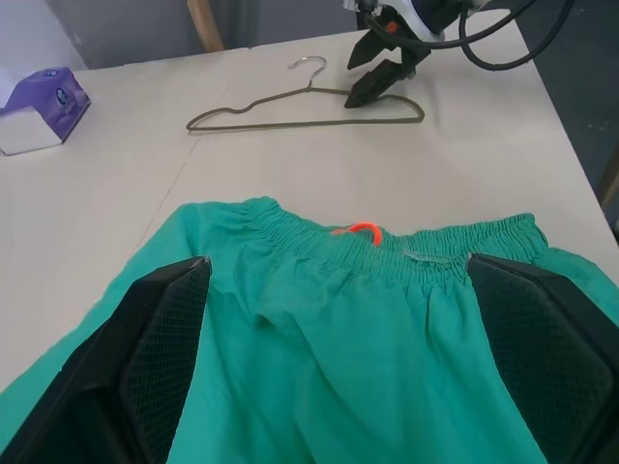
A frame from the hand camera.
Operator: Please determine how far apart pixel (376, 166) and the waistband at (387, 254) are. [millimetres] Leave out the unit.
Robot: 131
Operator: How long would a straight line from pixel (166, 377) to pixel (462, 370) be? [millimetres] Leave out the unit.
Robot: 170
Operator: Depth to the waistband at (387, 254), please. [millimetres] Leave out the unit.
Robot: 258
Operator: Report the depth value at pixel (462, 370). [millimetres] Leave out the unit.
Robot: 196
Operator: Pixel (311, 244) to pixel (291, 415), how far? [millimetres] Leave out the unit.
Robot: 115
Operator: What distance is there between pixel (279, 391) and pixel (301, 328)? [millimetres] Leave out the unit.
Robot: 46
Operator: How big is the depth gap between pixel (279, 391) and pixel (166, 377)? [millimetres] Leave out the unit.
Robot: 150
